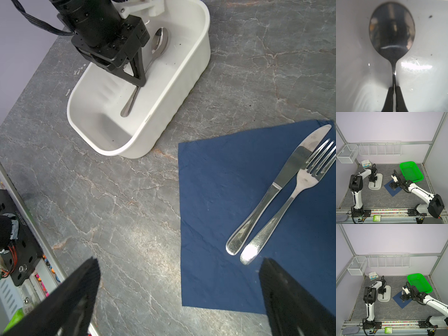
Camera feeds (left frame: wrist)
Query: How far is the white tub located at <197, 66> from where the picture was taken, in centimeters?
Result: 27.1 cm
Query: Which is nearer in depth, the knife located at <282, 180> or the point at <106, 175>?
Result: the knife located at <282, 180>
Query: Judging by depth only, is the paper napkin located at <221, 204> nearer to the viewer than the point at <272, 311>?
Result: nope
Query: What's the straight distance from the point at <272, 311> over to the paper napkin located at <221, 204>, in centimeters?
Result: 17.0 cm
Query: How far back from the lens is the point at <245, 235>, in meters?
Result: 0.229 m
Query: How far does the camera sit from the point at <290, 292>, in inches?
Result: 2.7 in
